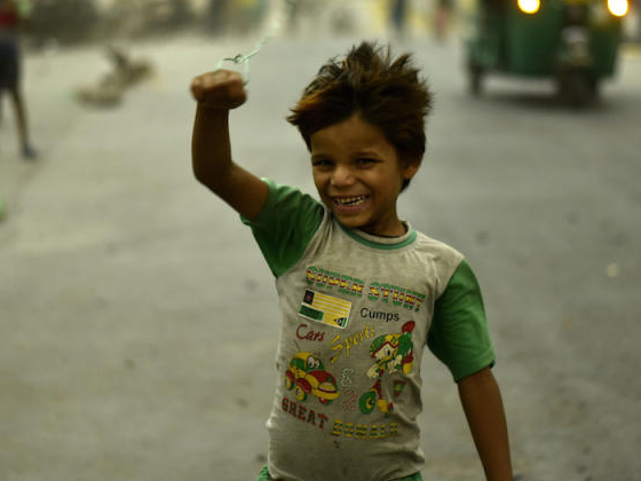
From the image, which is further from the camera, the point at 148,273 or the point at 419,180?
the point at 419,180

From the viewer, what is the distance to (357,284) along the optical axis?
7.83ft

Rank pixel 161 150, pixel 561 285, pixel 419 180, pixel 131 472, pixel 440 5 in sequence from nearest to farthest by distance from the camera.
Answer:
pixel 131 472, pixel 561 285, pixel 419 180, pixel 161 150, pixel 440 5

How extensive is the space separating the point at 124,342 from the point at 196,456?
62.3 inches

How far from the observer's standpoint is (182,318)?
21.0 ft

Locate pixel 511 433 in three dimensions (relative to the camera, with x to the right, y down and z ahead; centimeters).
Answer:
(68, 69, 465)

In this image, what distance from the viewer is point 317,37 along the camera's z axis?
3521 centimetres

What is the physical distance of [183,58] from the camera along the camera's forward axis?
25707 mm

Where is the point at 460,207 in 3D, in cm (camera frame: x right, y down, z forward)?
(100, -23, 928)

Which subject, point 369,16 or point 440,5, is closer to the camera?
point 440,5

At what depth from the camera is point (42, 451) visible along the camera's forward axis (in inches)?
179

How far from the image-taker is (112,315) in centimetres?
646

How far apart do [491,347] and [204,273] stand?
5.06 meters

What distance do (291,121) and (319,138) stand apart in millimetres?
111

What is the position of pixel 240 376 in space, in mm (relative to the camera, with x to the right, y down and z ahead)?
(-330, 563, 5439)

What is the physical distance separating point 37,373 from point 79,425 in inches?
29.4

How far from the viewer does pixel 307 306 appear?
2413mm

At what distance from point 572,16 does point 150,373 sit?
1158 centimetres

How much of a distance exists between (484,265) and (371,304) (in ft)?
16.9

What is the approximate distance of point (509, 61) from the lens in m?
16.4

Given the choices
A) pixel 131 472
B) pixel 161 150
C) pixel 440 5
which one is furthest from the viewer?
pixel 440 5

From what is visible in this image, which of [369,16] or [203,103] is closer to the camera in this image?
[203,103]

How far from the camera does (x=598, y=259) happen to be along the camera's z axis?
24.8 feet
